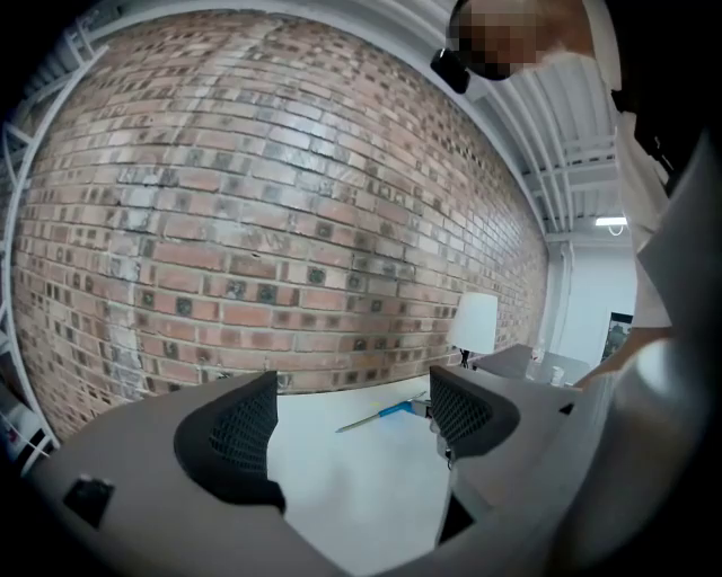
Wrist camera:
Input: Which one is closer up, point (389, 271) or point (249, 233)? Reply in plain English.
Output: Looks like point (249, 233).
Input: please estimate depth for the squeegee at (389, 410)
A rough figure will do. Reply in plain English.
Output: Its depth is about 40 centimeters.
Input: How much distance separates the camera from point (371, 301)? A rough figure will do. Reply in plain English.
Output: Roughly 51 centimeters.
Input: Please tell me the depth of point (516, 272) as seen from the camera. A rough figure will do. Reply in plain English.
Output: Close to 114 centimeters.
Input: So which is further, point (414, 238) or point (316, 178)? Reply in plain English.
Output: The more distant is point (414, 238).
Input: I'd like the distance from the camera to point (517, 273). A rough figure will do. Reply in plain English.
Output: 116 centimeters or so.
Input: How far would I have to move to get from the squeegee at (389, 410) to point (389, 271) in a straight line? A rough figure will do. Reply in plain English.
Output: About 41 centimeters, straight-line.
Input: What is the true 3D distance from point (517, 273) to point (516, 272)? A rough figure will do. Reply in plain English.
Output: Estimated: 4 centimeters.
